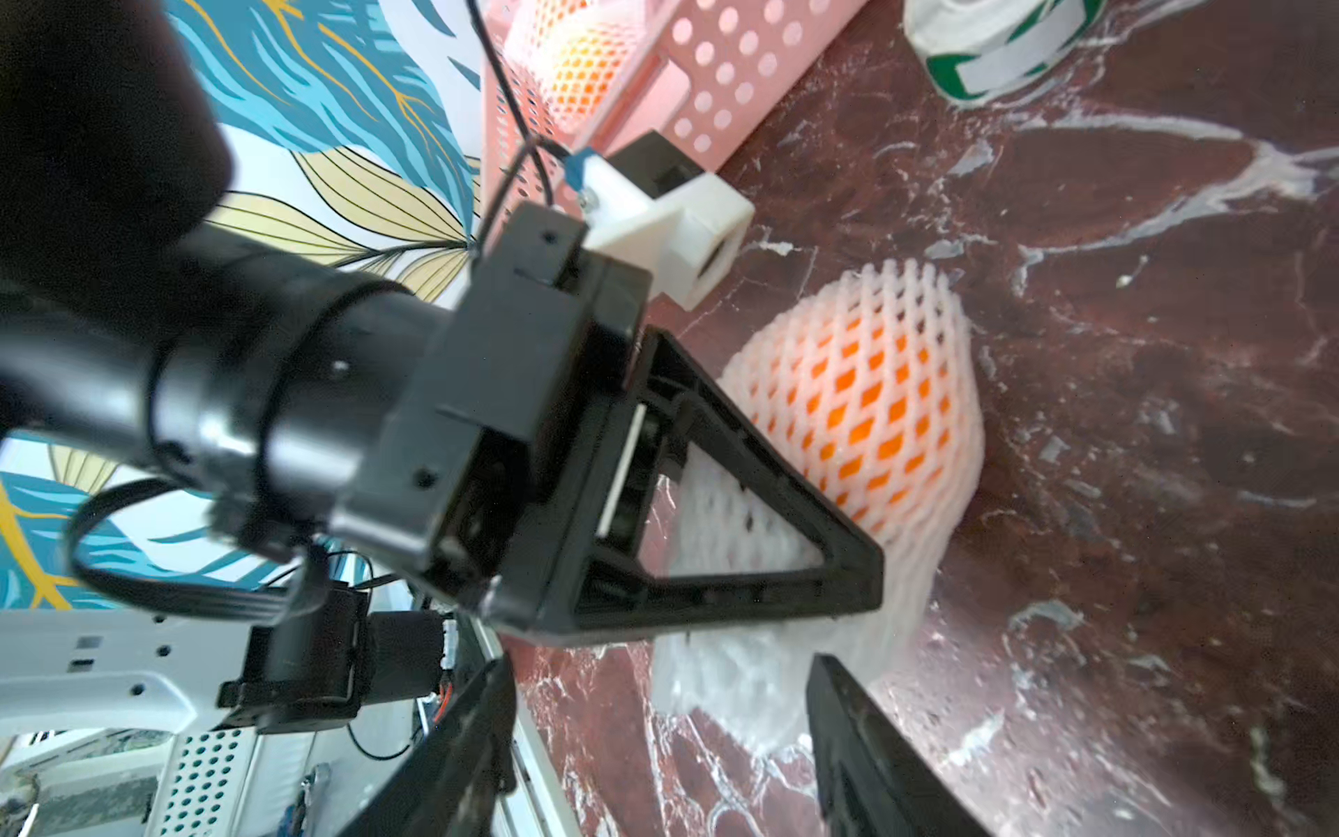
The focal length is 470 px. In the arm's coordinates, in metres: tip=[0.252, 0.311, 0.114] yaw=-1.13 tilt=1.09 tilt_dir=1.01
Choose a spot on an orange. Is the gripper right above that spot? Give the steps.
Orange: pixel (870, 406)
Going straight down, the gripper lands at: (737, 671)
Offset right in the picture ~ 0.032 m
Offset up in the picture ~ 0.061 m
Picture right, in the arm's axes = (cos(yaw), sin(yaw)) = (cos(-1.13), sin(-1.13)) = (0.427, -0.904)
Picture up, in the arm's axes = (-sin(yaw), cos(yaw)) = (0.904, 0.427)
Move = offset right * picture right + offset up * picture up = 0.032 * (0.427, -0.904) + 0.061 * (0.904, 0.427) = (0.069, -0.003) m
New position = tip + move = (0.252, 0.311) + (0.069, -0.003) = (0.321, 0.308) m
Distance to move = sqrt(0.069**2 + (-0.003)**2) = 0.069 m
Lined up (within 0.02 m)? 0.069 >= 0.02, so no
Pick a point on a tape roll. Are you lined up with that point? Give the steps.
Tape roll: pixel (994, 42)
Going straight down, the gripper lands at: (737, 671)
Offset right in the picture ~ 0.079 m
Offset up in the picture ~ 0.170 m
Picture right, in the arm's axes = (cos(yaw), sin(yaw)) = (cos(-1.13), sin(-1.13)) = (0.427, -0.904)
Picture up, in the arm's axes = (-sin(yaw), cos(yaw)) = (0.904, 0.427)
Move = offset right * picture right + offset up * picture up = 0.079 * (0.427, -0.904) + 0.170 * (0.904, 0.427) = (0.187, 0.001) m
New position = tip + move = (0.252, 0.311) + (0.187, 0.001) = (0.439, 0.312) m
Distance to move = sqrt(0.187**2 + 0.001**2) = 0.187 m
Lined up (within 0.02 m)? 0.187 >= 0.02, so no
